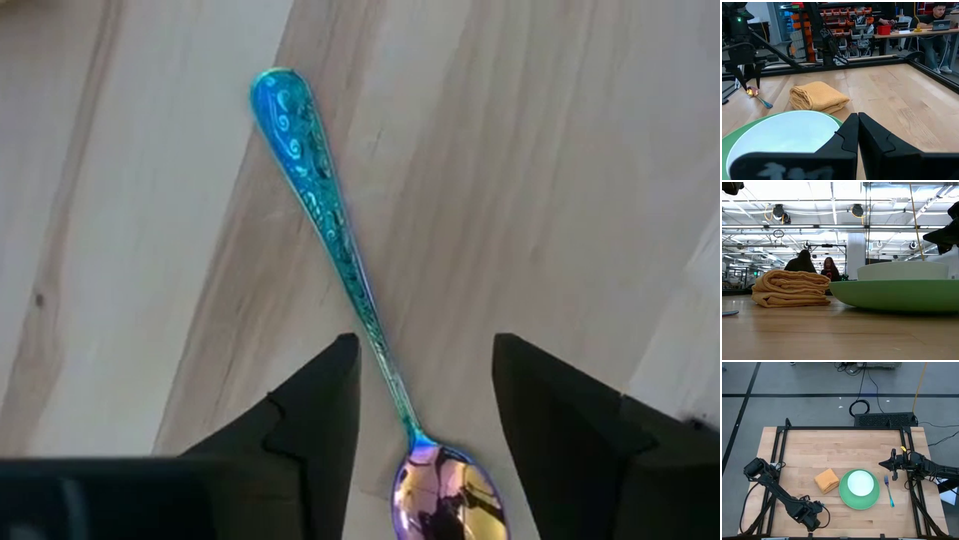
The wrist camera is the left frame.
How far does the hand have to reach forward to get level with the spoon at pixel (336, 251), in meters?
About 0.042 m along the axis.
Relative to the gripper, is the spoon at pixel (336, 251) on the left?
yep
